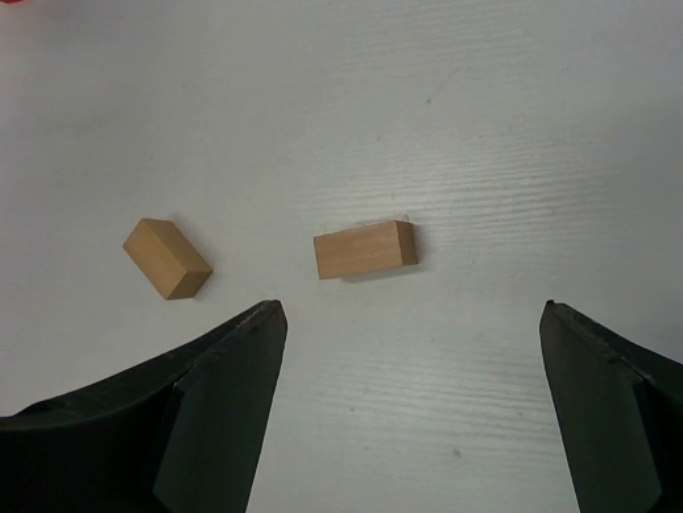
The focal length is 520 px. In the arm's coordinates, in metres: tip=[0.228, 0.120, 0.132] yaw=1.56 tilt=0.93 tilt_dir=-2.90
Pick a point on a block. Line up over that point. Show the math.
Block: pixel (157, 245)
Where the gripper would land: (493, 289)
Offset right in the picture ≈ -0.203 m
Offset up in the picture ≈ 0.025 m
Picture right, in the arm's axes = (cos(yaw), sin(yaw)) = (cos(1.56), sin(1.56)) = (0.011, 1.000)
Picture up, in the arm's axes = (-sin(yaw), cos(yaw)) = (-1.000, 0.011)
Move = offset right × picture right + offset up × picture up = -0.203 × (0.011, 1.000) + 0.025 × (-1.000, 0.011) = (-0.027, -0.203) m
Target = tip + move = (0.228, 0.120) + (-0.027, -0.203) = (0.201, -0.083) m
Length of the move = √((-0.027)² + (-0.203)²) = 0.205 m
Lined up before moving (within 0.02 m)? 0.205 ≥ 0.02, so no
